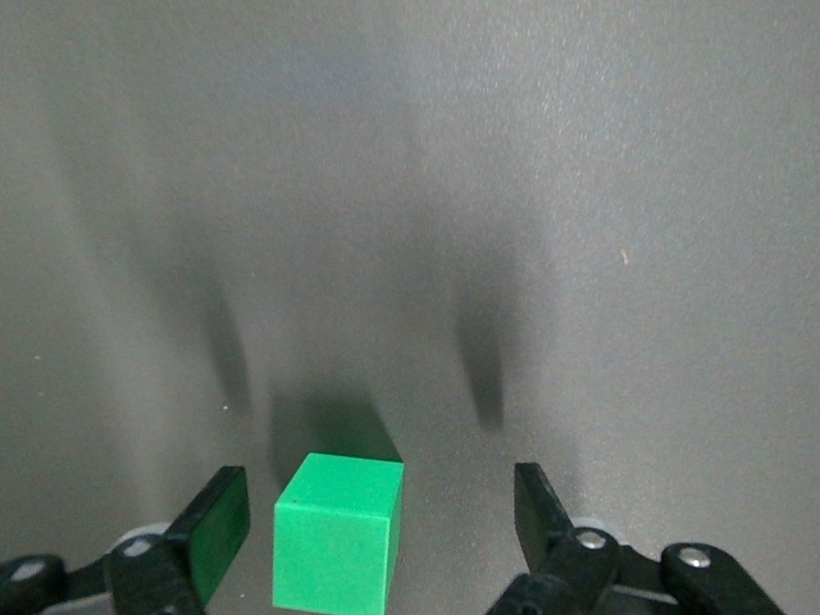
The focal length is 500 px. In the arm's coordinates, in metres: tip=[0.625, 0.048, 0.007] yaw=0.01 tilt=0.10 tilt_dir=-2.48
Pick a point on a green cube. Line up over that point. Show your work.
Green cube: at (337, 533)
Where the gripper would land: (382, 500)
Offset right in the image ≈ -0.011 m
Offset up in the image ≈ 0.001 m
Image right, in the arm's axes = (cos(yaw), sin(yaw)) = (cos(0.01), sin(0.01)) = (1.000, 0.010)
Image up, in the arm's axes = (-sin(yaw), cos(yaw)) = (-0.010, 1.000)
Move = offset right * image right + offset up * image up = -0.011 * (1.000, 0.010) + 0.001 * (-0.010, 1.000) = (-0.011, 0.001) m
New position = tip + move = (0.625, 0.048) + (-0.011, 0.001) = (0.614, 0.049) m
Distance to move = sqrt((-0.011)^2 + 0.001^2) = 0.011 m
Lined up before moving (within 0.02 m)? 0.011 < 0.02, so yes
